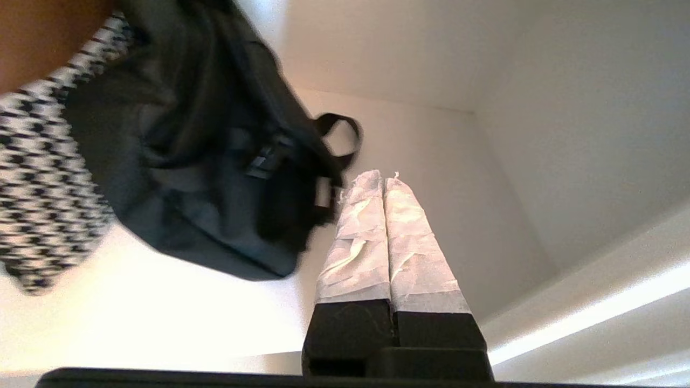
The estimated distance from the surface at [630, 109] to the surface at [434, 147] is 320 mm.
The picture puts the surface at [630, 109] at a depth of 514 mm.
From the lens, the surface at [254, 314] is about 411 mm away.
The real-world distance between the surface at [254, 314] and the surface at [592, 71] is approximately 640 mm.
Seen from the camera, the surface at [592, 71] lies at a depth of 574 mm.
The straight-line distance between the surface at [544, 122] and the surface at [481, 166] is 141 mm.
From the lens, the surface at [437, 194] is about 637 mm away.
